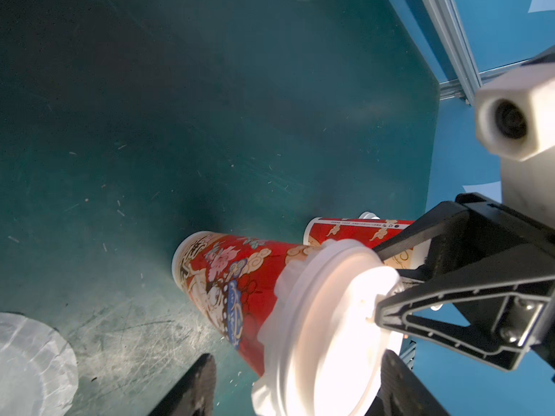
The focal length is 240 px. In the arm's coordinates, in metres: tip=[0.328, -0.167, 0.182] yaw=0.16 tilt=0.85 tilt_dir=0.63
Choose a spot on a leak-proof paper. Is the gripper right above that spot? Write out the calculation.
Leak-proof paper: pixel (281, 283)
Spot straight below the gripper: (296, 352)
Error right in the picture ≈ 0.009 m (measured in the arm's xy plane; from this camera angle, the point appears left of the landing spot)
Error up in the picture ≈ 0.020 m
Picture right, in the arm's axes = (cos(yaw), sin(yaw)) = (cos(0.16), sin(0.16)) = (0.987, 0.159)
Picture up, in the arm's axes = (-sin(yaw), cos(yaw)) = (-0.159, 0.987)
Move = error right · picture right + error up · picture up = 0.009 · (0.987, 0.159) + 0.020 · (-0.159, 0.987) = (0.006, 0.021) m
Goal = tip + move = (0.328, -0.167) + (0.006, 0.021) = (0.334, -0.146) m
Length of the move = √(0.006² + 0.021²) = 0.022 m
Lined up (within 0.02 m)? 0.022 ≥ 0.02, so no
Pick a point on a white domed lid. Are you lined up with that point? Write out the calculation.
White domed lid: pixel (330, 321)
Spot straight below the gripper: (296, 352)
Error right in the picture ≈ 0.013 m
Error up in the picture ≈ 0.011 m
Picture right, in the arm's axes = (cos(yaw), sin(yaw)) = (cos(0.16), sin(0.16)) = (0.987, 0.159)
Picture up, in the arm's axes = (-sin(yaw), cos(yaw)) = (-0.159, 0.987)
Move = error right · picture right + error up · picture up = 0.013 · (0.987, 0.159) + 0.011 · (-0.159, 0.987) = (0.011, 0.013) m
Goal = tip + move = (0.328, -0.167) + (0.011, 0.013) = (0.339, -0.154) m
Length of the move = √(0.011² + 0.013²) = 0.017 m
Lined up (within 0.02 m)? 0.017 < 0.02, so yes
